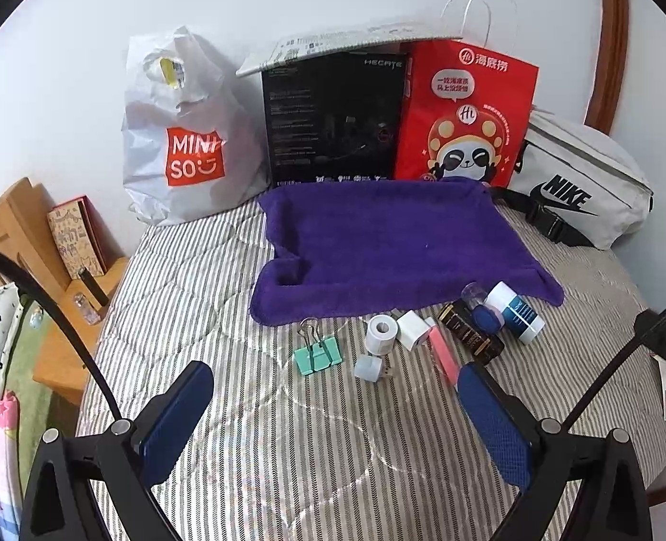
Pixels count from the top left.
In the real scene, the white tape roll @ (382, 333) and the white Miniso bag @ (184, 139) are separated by 346 mm, point to point.
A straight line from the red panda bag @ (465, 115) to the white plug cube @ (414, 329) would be 351 mm long.
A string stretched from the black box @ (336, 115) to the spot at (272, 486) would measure 464 mm.
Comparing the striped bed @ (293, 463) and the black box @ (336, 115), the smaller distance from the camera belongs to the striped bed.
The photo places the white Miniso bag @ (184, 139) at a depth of 326 mm.
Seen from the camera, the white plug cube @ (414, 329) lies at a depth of 269 mm.
